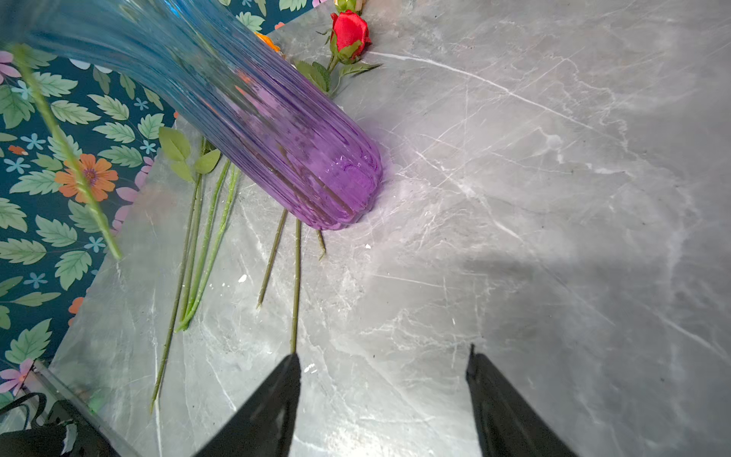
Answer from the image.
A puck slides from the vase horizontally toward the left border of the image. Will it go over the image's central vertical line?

no

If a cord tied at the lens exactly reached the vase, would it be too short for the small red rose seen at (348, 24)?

yes

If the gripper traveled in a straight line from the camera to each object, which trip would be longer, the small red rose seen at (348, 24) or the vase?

the small red rose

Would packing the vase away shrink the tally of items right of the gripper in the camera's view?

no

